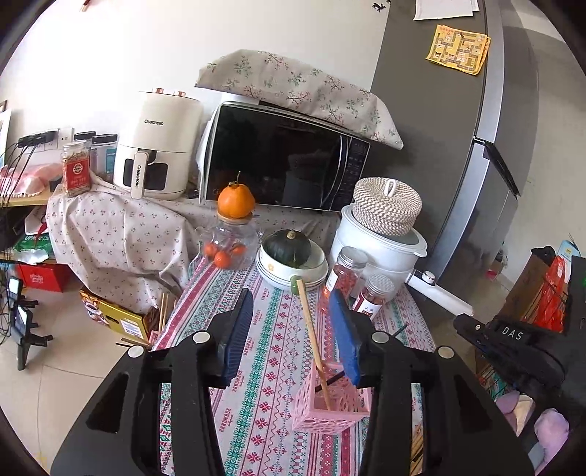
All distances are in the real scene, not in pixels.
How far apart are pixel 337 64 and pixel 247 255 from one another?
85.8cm

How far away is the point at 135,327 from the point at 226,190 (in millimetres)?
487

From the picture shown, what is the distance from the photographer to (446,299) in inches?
17.57

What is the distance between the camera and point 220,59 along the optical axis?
340 millimetres

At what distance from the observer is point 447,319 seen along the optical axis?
97.1cm

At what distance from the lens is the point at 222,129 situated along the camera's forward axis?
0.46 metres

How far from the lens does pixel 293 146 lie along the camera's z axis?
551 mm

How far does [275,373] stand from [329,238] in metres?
0.53

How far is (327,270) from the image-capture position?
1.855ft

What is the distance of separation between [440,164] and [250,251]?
631 millimetres

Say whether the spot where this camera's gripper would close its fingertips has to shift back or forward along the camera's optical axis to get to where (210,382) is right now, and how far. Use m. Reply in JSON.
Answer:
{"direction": "back", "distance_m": 0.067}

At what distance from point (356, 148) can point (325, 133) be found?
0.12 meters

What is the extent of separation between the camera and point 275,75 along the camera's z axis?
0.42m

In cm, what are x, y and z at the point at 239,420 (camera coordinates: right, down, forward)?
(-7.3, 25.0, 23.1)

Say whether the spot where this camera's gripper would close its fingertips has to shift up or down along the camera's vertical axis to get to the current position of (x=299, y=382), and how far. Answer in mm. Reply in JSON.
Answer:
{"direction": "down", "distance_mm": 197}

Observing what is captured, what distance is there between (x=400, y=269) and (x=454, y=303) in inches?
7.05

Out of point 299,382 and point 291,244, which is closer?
point 299,382

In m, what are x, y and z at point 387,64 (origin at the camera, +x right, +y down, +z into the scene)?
(0.414, -0.761, 0.702)

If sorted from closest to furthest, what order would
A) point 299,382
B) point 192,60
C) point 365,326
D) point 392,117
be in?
point 365,326, point 299,382, point 192,60, point 392,117

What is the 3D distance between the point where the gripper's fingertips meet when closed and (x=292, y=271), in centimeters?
33.2

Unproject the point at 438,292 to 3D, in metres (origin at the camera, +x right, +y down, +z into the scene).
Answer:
(0.358, 0.131, 0.459)

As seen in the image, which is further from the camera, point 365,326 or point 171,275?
point 171,275

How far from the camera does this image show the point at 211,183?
20.51 inches

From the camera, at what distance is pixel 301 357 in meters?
0.36

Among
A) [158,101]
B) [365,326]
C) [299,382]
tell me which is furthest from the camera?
[158,101]

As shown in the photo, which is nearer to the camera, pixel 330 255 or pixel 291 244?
pixel 291 244

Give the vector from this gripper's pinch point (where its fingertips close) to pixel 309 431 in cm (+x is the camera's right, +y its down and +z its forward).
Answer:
(2.3, 23.2, 9.7)
